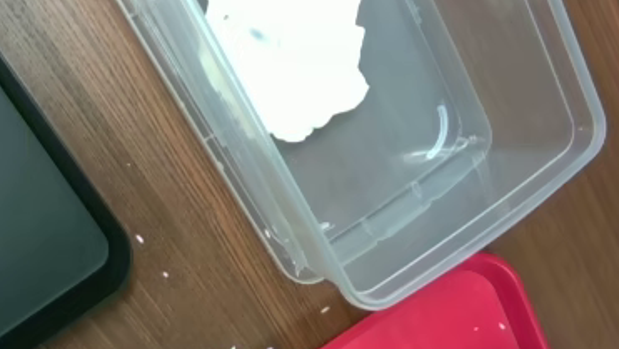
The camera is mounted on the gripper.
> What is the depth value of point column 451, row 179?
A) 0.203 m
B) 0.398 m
B
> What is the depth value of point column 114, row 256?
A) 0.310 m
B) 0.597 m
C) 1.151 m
A
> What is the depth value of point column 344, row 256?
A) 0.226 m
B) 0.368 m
B
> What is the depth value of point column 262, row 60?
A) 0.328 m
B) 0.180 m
A
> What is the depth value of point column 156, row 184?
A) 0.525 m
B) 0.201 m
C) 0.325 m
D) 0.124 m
C
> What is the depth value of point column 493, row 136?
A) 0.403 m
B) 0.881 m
A
